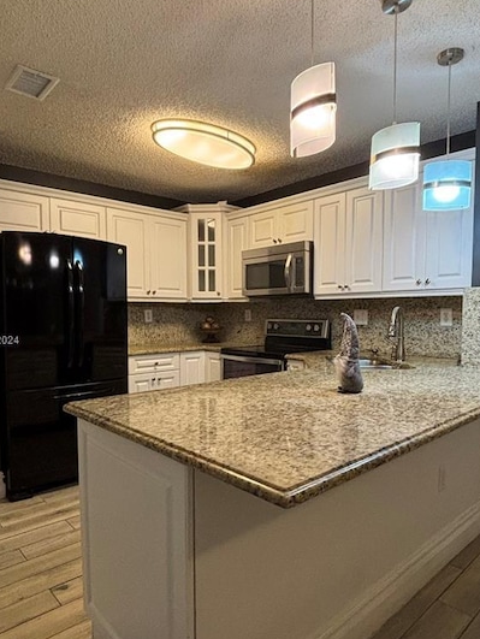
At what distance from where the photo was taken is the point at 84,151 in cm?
331

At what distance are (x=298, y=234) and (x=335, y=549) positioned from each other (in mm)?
2775

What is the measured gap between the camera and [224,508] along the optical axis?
3.64ft

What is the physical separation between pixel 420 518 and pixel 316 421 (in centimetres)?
111

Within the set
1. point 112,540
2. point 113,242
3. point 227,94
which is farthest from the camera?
point 113,242

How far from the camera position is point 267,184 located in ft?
14.1

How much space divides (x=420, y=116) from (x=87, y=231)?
8.89 feet

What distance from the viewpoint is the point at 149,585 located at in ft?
3.96

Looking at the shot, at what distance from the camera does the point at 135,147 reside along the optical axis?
10.6 feet

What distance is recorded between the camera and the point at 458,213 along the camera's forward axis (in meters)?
2.75

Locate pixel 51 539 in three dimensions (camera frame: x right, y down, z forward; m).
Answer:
(-1.07, 1.26, 2.34)

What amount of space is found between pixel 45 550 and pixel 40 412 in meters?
0.99

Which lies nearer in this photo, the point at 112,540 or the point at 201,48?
the point at 112,540

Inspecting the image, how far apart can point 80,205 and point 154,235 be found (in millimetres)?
734

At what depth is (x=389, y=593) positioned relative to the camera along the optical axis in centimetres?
168

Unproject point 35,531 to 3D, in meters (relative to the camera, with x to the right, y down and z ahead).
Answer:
(-1.20, 1.26, 2.44)

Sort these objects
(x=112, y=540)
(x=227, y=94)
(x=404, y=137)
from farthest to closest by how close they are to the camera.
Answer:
(x=227, y=94), (x=404, y=137), (x=112, y=540)

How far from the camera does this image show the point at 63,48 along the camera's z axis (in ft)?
6.79

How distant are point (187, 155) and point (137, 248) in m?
1.69

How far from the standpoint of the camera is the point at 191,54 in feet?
6.91

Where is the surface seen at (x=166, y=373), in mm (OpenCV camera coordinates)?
(-690, 529, 3986)

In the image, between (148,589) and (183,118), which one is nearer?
(148,589)

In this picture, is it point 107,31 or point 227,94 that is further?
point 227,94
